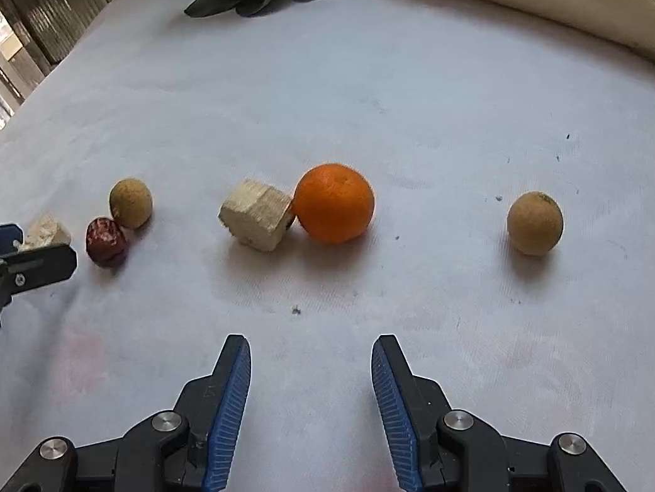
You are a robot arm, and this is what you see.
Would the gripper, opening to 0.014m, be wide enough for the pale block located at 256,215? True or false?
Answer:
false
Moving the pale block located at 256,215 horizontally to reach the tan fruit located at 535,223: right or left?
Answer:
right
